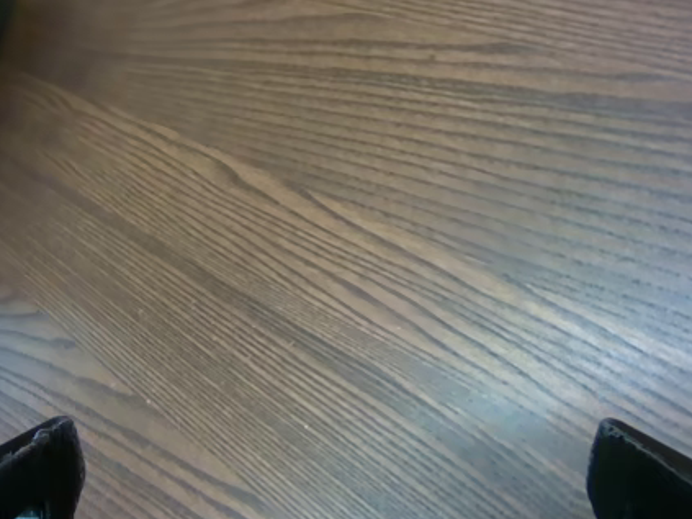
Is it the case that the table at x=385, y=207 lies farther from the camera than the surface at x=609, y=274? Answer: yes
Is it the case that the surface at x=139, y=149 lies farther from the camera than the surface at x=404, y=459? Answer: yes
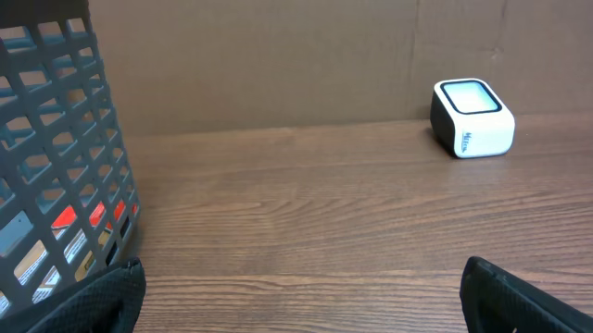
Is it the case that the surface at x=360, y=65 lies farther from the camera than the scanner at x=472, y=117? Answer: yes
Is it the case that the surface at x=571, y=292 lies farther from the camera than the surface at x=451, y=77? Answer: no
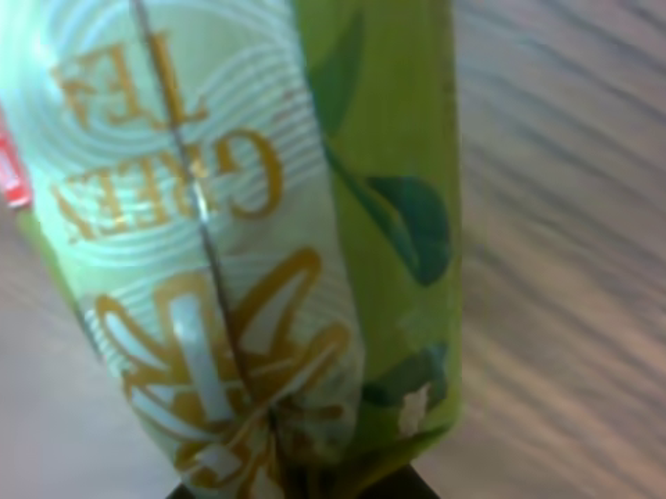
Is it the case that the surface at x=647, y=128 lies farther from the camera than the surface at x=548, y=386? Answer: no
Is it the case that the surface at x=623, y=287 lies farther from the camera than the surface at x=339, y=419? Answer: yes
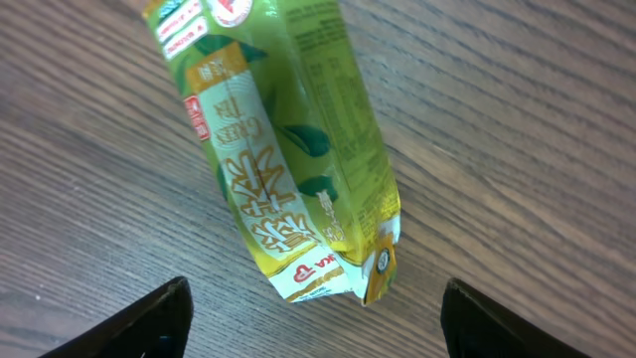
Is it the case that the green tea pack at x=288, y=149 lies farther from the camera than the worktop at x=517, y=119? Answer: no
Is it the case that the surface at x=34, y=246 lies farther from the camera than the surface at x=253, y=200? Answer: yes
